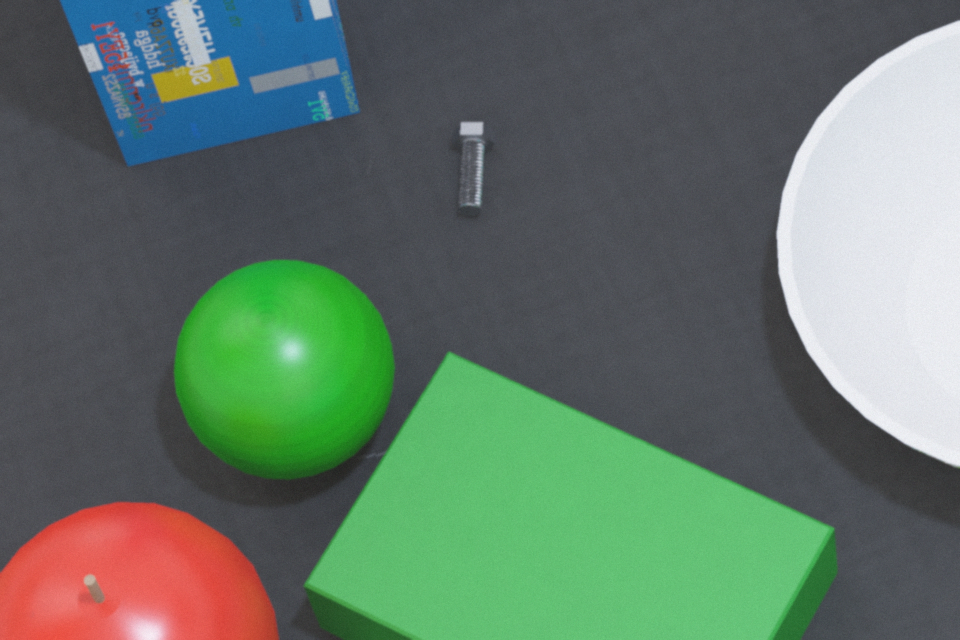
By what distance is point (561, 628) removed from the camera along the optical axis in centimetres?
80.0

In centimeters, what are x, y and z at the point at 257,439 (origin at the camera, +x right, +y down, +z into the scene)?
(-5.1, 2.7, 82.0)

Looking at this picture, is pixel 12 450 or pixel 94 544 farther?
pixel 12 450

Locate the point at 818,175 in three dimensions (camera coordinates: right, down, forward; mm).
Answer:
(80, -34, 840)

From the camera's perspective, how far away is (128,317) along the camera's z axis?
881mm

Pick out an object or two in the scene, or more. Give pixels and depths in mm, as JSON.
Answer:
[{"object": "ball", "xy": [284, 369], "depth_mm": 814}, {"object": "bolt", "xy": [472, 163], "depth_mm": 881}]

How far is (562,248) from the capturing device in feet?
2.873

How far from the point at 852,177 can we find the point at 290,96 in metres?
0.142

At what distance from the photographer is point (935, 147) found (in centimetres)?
86.0

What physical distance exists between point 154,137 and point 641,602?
0.184 m

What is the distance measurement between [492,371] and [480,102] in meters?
0.076

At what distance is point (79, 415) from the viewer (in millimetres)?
870

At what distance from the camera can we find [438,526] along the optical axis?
816 mm

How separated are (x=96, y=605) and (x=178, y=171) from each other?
0.157 metres

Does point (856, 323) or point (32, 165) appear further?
point (32, 165)

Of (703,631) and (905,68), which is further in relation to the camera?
(905,68)

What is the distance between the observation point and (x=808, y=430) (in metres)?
0.845

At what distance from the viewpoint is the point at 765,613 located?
796 millimetres
